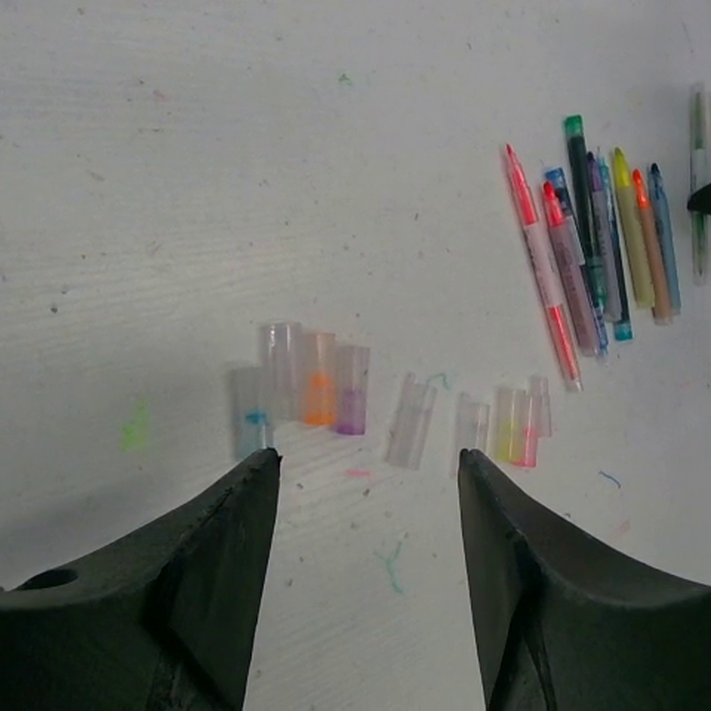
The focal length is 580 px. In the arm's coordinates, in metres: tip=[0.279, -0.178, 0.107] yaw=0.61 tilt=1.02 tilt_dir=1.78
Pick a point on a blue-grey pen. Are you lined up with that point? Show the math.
Blue-grey pen: at (655, 184)
Where the gripper would land if lowered vertically: (245, 433)
Offset right in the picture ≈ 0.281 m
Offset up in the picture ≈ 0.161 m
Picture right, in the arm's axes = (cos(yaw), sin(yaw)) = (cos(0.61), sin(0.61)) = (0.820, 0.573)
Picture up, in the arm's axes = (-sin(yaw), cos(yaw)) = (-0.573, 0.820)
Move = offset right · picture right + offset up · picture up = 0.281 · (0.820, 0.573) + 0.161 · (-0.573, 0.820) = (0.138, 0.293) m
New position = tip + move = (0.279, -0.178) + (0.138, 0.293) = (0.417, 0.115) m
Length of the move = √(0.138² + 0.293²) = 0.324 m
Lined up (within 0.02 m)? 0.324 ≥ 0.02, so no
